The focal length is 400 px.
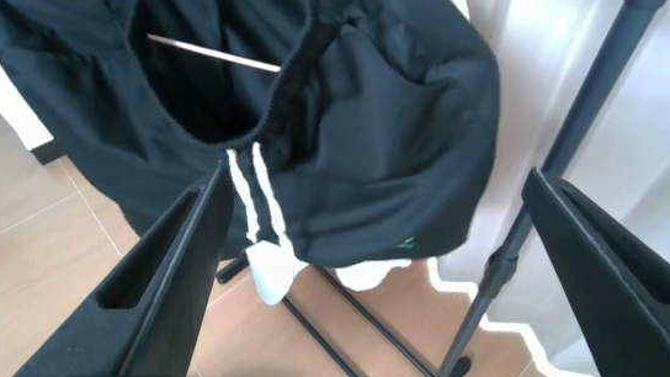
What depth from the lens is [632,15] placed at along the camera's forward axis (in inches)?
10.44

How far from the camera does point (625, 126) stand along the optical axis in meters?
0.633

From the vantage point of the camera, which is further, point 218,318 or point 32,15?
point 218,318

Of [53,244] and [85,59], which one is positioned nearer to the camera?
[85,59]

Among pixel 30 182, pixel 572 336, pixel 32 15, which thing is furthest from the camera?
pixel 30 182

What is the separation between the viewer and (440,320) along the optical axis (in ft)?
3.950

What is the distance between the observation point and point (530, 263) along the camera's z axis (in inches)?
37.57

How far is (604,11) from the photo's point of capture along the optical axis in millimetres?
588

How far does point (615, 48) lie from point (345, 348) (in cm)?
108.2

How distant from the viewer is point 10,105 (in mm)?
1566

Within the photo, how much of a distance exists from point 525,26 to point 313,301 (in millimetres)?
971

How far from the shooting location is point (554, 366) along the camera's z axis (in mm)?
1073

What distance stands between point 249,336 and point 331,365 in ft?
0.888

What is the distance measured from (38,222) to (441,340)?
154.1 cm

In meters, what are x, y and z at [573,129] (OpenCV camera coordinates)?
(0.208, -0.051, 0.335)

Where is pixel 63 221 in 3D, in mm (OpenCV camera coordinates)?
(-1042, 126, 1531)

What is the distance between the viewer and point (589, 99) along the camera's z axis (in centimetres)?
31.4

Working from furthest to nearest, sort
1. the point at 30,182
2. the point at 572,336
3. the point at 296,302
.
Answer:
the point at 30,182 > the point at 296,302 > the point at 572,336

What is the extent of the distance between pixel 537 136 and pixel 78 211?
162.6 centimetres

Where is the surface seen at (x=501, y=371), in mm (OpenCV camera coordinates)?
(476, 520, 1080)

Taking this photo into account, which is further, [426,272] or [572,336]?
[426,272]

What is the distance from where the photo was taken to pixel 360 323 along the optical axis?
1219 mm

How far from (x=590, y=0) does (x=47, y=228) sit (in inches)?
70.77
